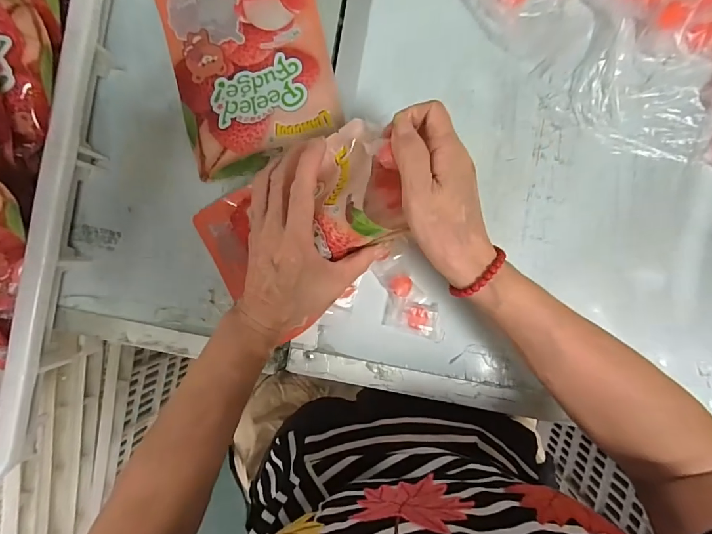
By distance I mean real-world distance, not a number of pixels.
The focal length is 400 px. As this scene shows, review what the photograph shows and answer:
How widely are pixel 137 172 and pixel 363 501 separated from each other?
1.229 ft

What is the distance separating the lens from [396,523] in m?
0.236

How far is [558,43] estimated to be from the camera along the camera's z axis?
1.252 ft

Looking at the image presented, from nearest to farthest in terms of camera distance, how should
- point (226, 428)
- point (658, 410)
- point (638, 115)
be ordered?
point (658, 410) < point (226, 428) < point (638, 115)

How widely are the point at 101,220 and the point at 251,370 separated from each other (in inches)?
9.80

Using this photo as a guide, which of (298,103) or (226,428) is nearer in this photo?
(226,428)

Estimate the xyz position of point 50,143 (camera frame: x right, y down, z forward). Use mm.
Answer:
(-264, -106, 343)

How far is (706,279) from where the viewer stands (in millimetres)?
380

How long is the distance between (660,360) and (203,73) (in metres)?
0.528

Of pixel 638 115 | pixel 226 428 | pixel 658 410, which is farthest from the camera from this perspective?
pixel 638 115

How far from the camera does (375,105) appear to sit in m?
0.386

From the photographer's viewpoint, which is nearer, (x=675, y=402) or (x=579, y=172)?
(x=675, y=402)

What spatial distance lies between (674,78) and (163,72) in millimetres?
498

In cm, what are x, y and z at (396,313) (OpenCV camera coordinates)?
(3.8, 4.5, 38.2)

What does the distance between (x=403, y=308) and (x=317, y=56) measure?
26.1 cm

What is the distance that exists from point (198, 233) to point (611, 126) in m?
0.416

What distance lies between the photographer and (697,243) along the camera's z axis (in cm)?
37.8

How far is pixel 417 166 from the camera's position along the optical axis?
24.7cm

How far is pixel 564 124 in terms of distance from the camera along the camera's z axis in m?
0.380

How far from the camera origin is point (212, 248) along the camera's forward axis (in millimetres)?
403

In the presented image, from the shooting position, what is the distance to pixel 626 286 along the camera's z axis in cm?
38.2

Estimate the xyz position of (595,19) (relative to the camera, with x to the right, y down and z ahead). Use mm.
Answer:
(227, -235, 377)

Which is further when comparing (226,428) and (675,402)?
(226,428)
